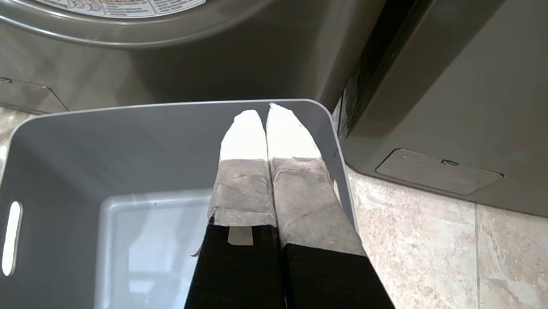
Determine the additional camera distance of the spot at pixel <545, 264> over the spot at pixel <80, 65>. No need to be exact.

20 cm

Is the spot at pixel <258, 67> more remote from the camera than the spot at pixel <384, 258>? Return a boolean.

false

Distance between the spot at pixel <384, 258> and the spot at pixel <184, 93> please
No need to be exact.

45 cm

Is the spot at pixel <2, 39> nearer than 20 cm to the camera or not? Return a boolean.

false

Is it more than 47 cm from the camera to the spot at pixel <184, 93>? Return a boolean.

true

